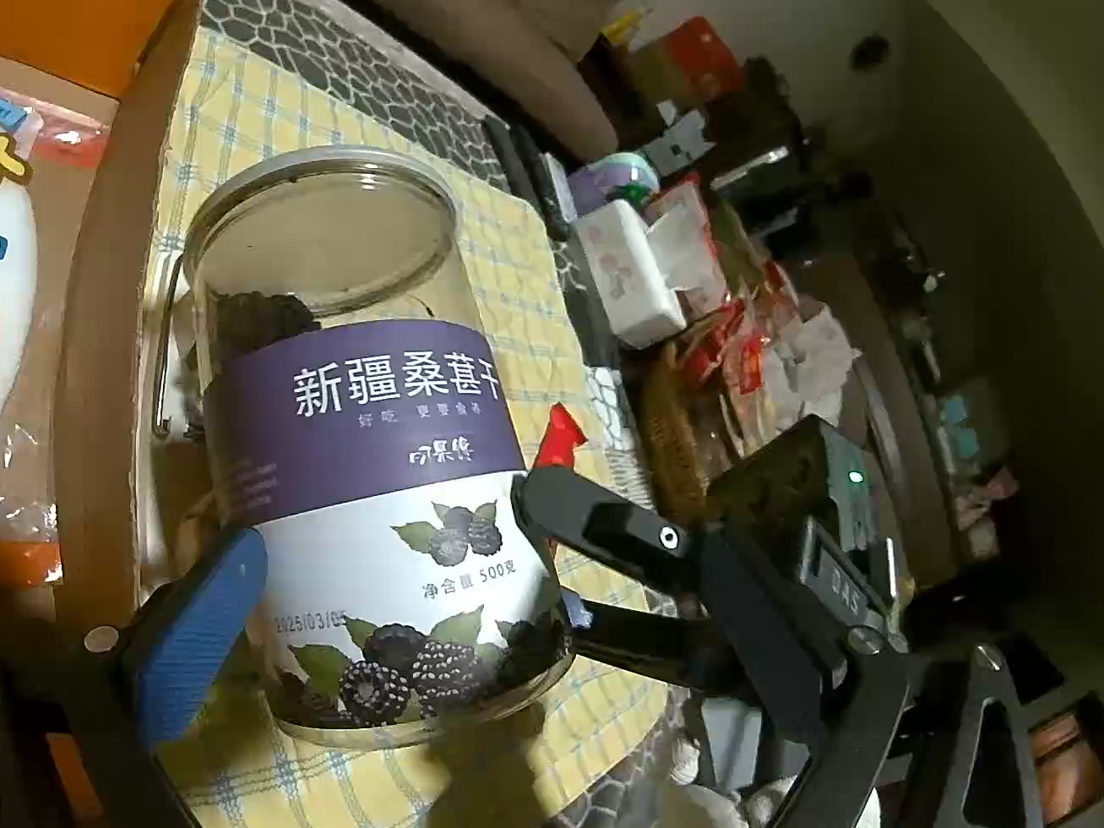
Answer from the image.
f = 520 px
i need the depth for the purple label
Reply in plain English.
Depth: 0.110 metres.
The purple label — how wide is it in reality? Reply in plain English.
Around 0.038 metres, I'd say.
